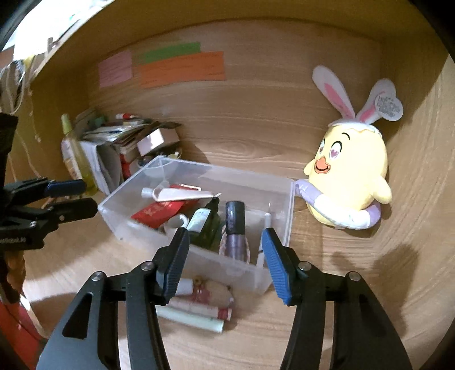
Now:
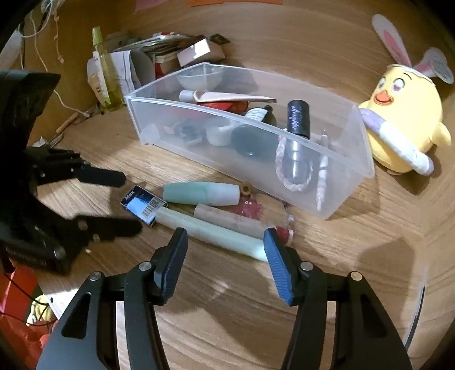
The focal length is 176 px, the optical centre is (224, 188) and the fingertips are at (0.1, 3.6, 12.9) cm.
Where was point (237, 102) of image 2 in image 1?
[187, 200]
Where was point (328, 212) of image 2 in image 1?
[264, 288]
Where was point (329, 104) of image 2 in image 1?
[269, 184]
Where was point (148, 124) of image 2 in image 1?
[120, 224]
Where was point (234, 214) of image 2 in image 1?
[189, 301]
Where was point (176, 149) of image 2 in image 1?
[145, 246]
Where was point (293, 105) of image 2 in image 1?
[229, 207]
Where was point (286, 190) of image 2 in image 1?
[229, 277]
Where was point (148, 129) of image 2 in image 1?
[120, 227]
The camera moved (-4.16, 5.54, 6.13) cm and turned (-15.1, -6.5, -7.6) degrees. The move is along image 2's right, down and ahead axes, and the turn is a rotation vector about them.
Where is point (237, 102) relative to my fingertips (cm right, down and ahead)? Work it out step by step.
Same point in image 1: (187, 200)
Lens distortion: too large to triangulate
Estimated depth ~ 22.4 cm
Right of the camera ~ 1.8 cm
Down from the camera ~ -12.1 cm
Offset = (right, down, depth) - fingertips = (1.8, -12.1, 22.4) - (0.1, 3.6, 12.9) = (1.7, -15.7, 9.5) cm
Is that point where the fingertips would close? no
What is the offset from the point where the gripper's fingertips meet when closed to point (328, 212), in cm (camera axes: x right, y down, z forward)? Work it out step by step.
Same point in image 1: (264, 288)
Lens distortion: too large to triangulate
Estimated depth ~ 13.8 cm
Right of the camera ~ 9.5 cm
Down from the camera ~ 2.1 cm
Offset = (right, down, depth) - fingertips = (9.5, 2.1, 13.8) - (0.1, 3.6, 12.9) = (9.4, -1.5, 0.9) cm
Is that point where the fingertips would close? no
